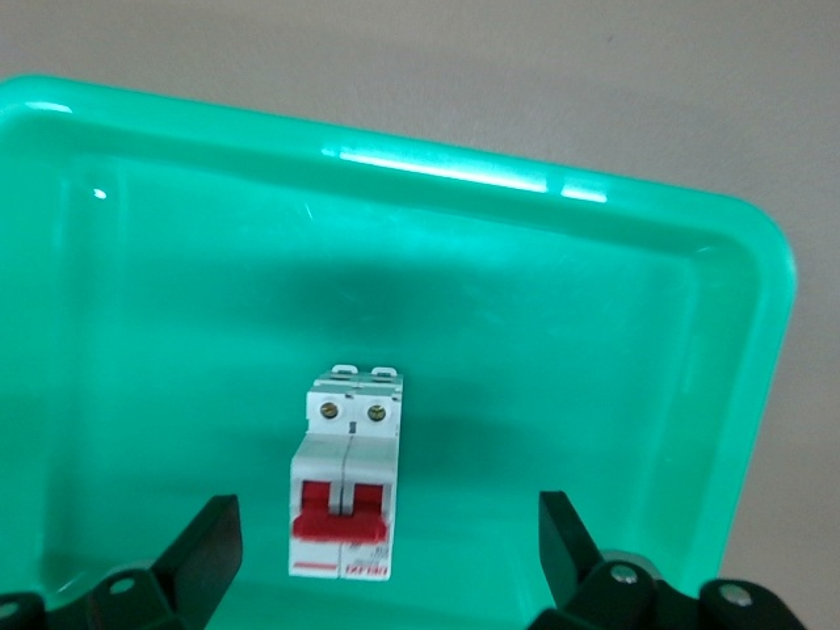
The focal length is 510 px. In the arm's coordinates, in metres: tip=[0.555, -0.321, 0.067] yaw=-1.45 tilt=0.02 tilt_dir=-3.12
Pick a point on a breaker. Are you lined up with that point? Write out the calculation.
Breaker: at (343, 502)
Going straight down, the gripper lands at: (391, 487)
Error right in the image: about -0.017 m
Error up in the image: about -0.004 m
Image right, in the arm's axes = (cos(yaw), sin(yaw)) = (cos(-1.45), sin(-1.45)) = (0.121, -0.993)
Image up, in the arm's axes = (-sin(yaw), cos(yaw)) = (0.993, 0.121)
Move = error right * image right + error up * image up = -0.017 * (0.121, -0.993) + (-0.004) * (0.993, 0.121) = (-0.006, 0.016) m
Target = tip + move = (0.555, -0.321) + (-0.006, 0.016) = (0.549, -0.305) m
Length of the move = sqrt((-0.006)^2 + 0.016^2) = 0.017 m
Lined up (within 0.02 m)? 0.017 < 0.02, so yes
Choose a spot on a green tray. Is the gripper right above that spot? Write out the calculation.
Green tray: at (582, 324)
Going straight down, the gripper lands at: (391, 487)
Error right in the image: about 0.084 m
Error up in the image: about 0.045 m
Image right, in the arm's axes = (cos(yaw), sin(yaw)) = (cos(-1.45), sin(-1.45)) = (0.121, -0.993)
Image up, in the arm's axes = (-sin(yaw), cos(yaw)) = (0.993, 0.121)
Move = error right * image right + error up * image up = 0.084 * (0.121, -0.993) + 0.045 * (0.993, 0.121) = (0.055, -0.078) m
Target = tip + move = (0.555, -0.321) + (0.055, -0.078) = (0.610, -0.399) m
Length of the move = sqrt(0.055^2 + (-0.078)^2) = 0.095 m
Lined up (within 0.02 m)? 0.095 >= 0.02, so no
